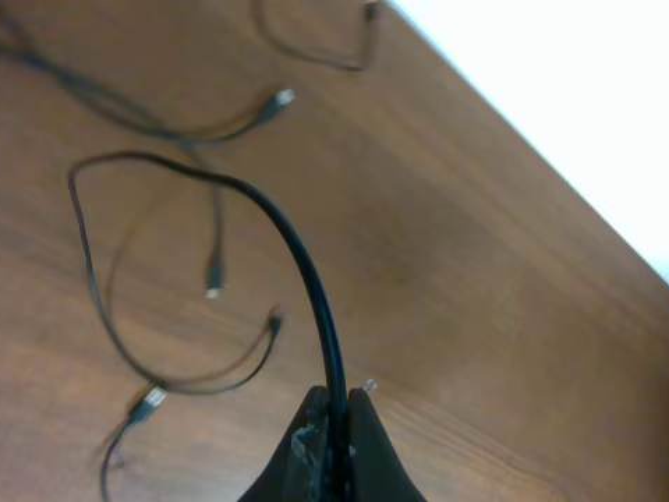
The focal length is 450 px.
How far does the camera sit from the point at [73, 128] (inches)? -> 14.3 inches
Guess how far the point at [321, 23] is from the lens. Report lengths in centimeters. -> 47.3 centimeters
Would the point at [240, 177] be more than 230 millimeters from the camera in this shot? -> yep
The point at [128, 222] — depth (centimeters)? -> 38.2 centimeters
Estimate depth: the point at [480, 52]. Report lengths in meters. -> 0.523 meters
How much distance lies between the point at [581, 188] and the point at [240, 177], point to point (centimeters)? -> 52.3 centimeters
